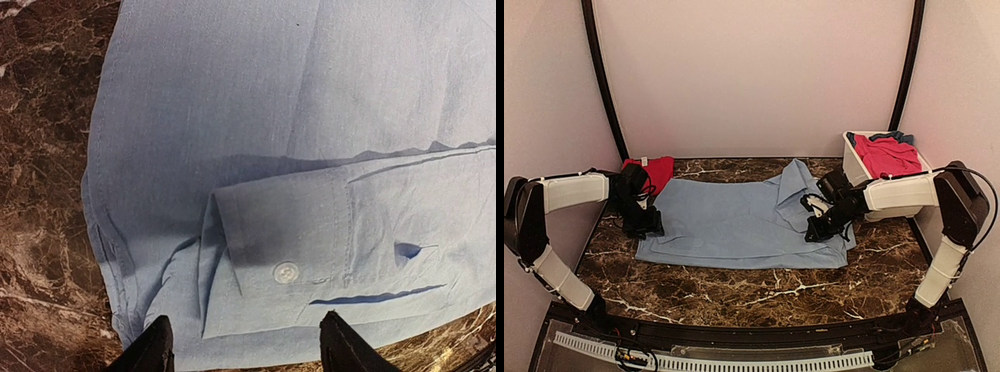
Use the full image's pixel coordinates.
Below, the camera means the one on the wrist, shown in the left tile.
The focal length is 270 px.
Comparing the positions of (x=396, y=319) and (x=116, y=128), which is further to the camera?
(x=396, y=319)

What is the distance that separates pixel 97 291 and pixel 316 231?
0.12 m

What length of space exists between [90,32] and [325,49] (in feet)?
0.35

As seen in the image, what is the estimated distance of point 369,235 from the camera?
132 mm

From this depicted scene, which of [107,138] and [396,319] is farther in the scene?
[396,319]

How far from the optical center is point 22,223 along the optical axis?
10.8cm

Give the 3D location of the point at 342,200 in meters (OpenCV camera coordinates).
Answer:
(0.050, 0.007, 0.123)

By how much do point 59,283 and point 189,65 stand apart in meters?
0.14

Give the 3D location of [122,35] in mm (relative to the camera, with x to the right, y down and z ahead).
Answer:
(-52, -66, 95)

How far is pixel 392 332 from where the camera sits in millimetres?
163

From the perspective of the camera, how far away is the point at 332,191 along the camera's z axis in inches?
4.75

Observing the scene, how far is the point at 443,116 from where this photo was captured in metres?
0.13

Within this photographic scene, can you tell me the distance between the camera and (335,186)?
0.396 feet

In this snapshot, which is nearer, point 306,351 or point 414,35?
point 414,35

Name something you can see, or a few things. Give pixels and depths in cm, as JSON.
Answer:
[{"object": "buttoned cuff", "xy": [285, 271], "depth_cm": 12.6}]

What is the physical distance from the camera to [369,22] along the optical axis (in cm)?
10.5

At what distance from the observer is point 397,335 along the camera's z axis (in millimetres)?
165

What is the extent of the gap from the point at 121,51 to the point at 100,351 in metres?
0.18
